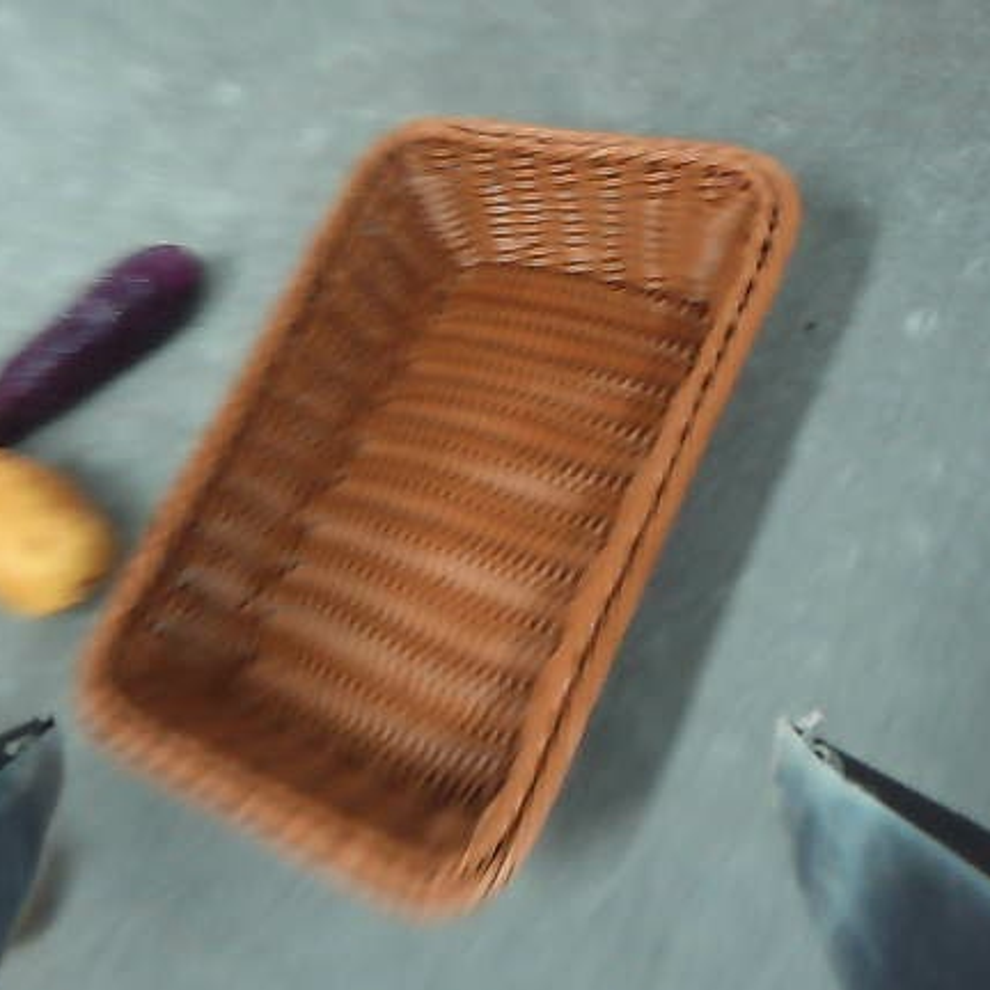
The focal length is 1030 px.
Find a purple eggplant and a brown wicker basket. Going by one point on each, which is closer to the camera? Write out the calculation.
Purple eggplant: pixel (127, 315), depth ≈ 50.8 cm
Brown wicker basket: pixel (381, 590), depth ≈ 42.4 cm
Comparison: 42.4 < 50.8
Closer: brown wicker basket
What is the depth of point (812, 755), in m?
0.101
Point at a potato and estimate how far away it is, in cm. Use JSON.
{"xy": [19, 532], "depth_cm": 44.8}
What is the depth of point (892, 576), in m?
0.363
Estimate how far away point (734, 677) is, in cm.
36.8
